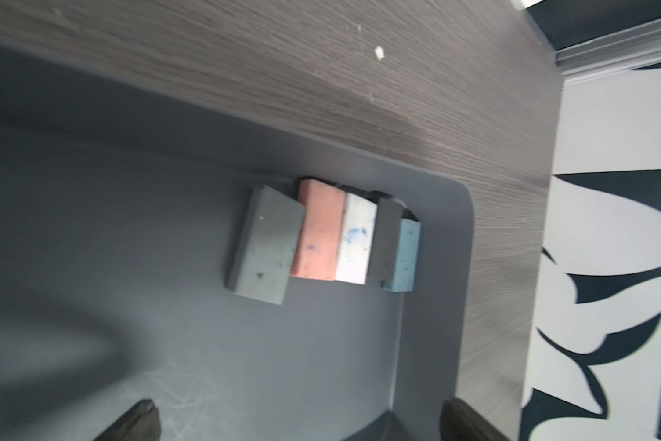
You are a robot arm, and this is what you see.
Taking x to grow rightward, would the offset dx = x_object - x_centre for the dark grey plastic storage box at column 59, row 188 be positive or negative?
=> negative
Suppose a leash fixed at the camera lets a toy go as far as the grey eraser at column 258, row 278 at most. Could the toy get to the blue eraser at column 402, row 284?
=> no
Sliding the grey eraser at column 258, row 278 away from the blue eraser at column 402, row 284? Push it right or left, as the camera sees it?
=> left
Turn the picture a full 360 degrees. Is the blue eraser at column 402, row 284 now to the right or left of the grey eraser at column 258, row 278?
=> right
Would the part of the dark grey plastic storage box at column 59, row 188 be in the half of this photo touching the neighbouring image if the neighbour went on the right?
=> no
